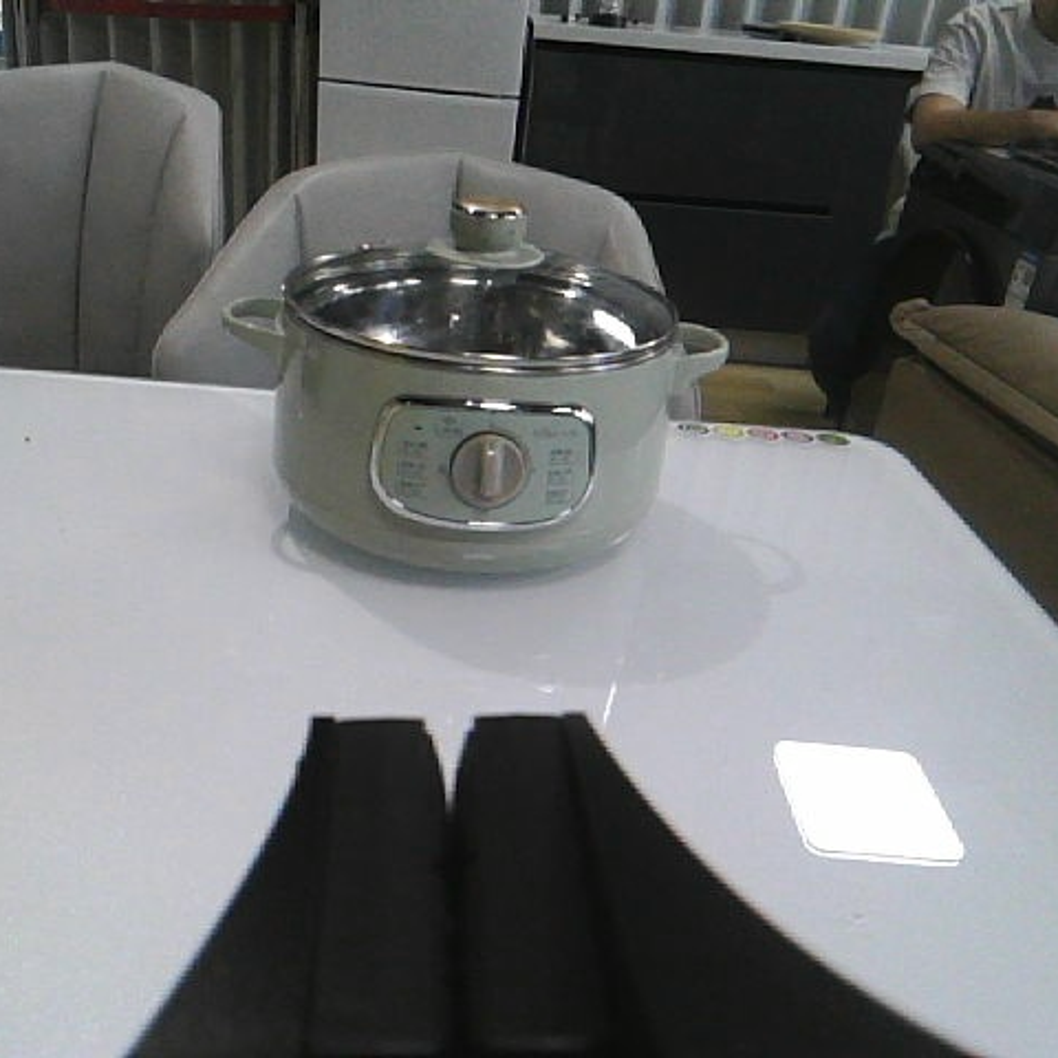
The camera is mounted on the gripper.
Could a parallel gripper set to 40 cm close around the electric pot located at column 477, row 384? yes
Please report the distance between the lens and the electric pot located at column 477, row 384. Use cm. 56 cm
